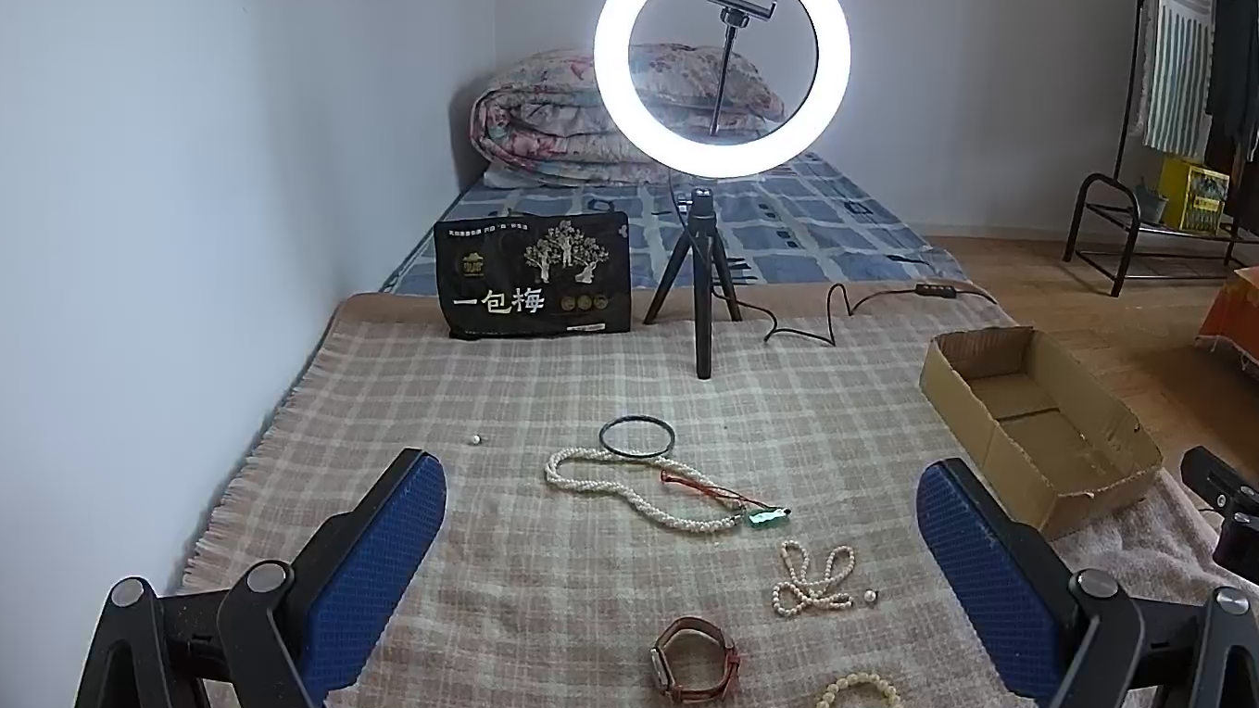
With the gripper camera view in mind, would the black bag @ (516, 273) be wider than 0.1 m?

Yes.

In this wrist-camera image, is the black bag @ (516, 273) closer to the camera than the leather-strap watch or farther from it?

Farther.

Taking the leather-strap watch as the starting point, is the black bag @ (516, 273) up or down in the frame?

Up.

